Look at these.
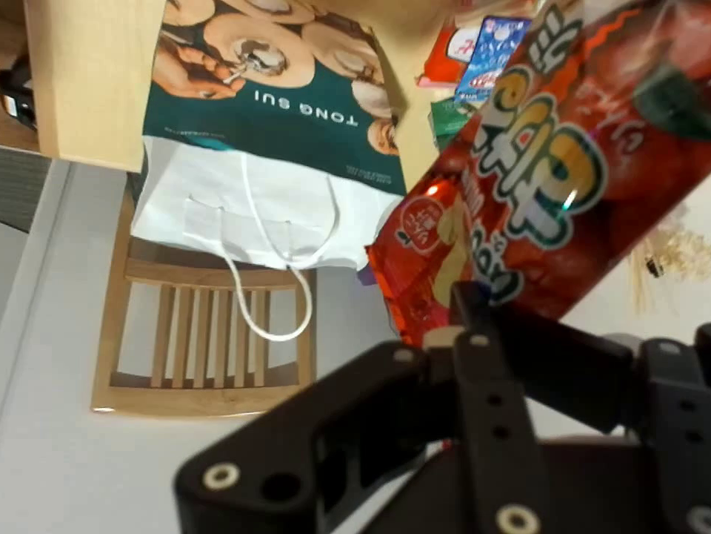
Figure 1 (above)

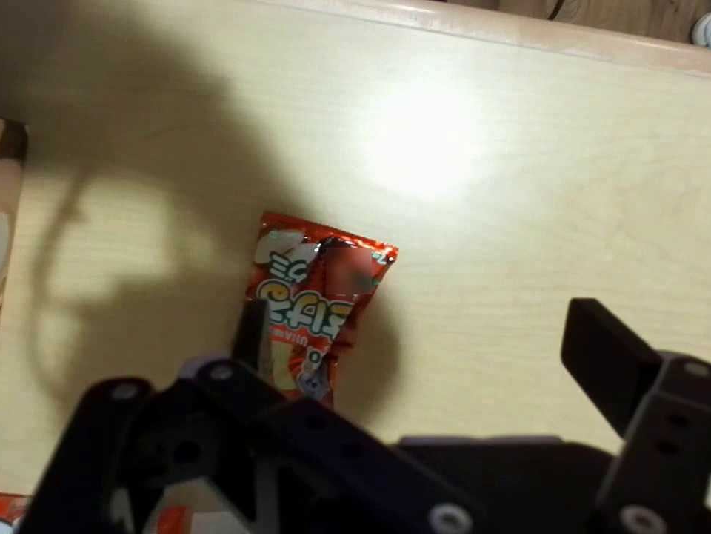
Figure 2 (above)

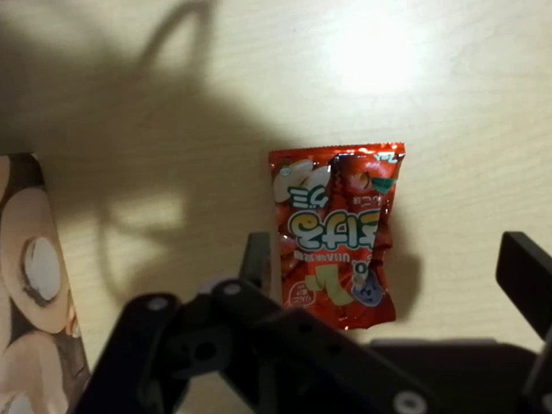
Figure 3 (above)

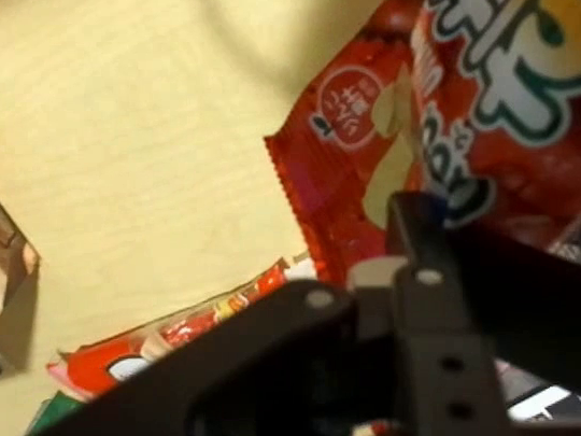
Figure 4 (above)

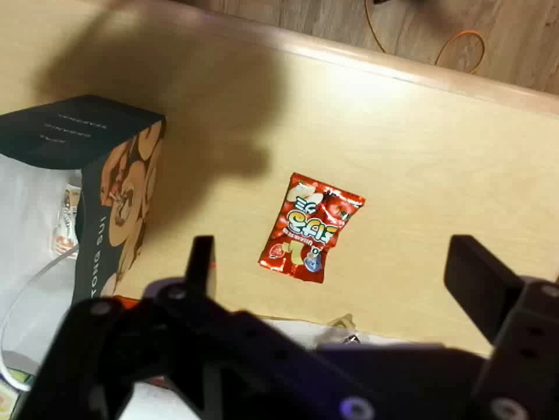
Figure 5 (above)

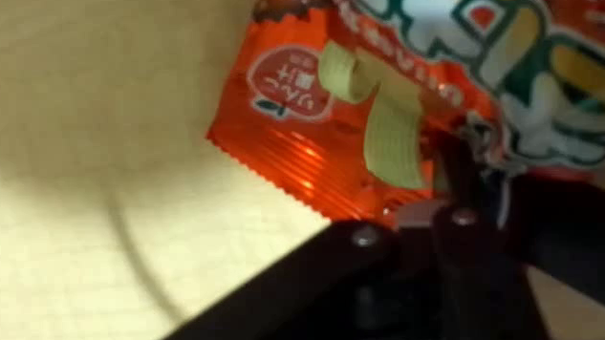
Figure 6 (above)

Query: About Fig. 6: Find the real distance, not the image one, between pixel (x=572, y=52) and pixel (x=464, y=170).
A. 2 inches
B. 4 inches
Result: A
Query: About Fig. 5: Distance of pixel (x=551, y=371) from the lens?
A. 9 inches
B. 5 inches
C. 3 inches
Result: C
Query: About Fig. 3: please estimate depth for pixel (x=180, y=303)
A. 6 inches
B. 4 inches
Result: B
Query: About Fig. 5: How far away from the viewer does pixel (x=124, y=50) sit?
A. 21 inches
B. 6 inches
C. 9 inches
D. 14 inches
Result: A
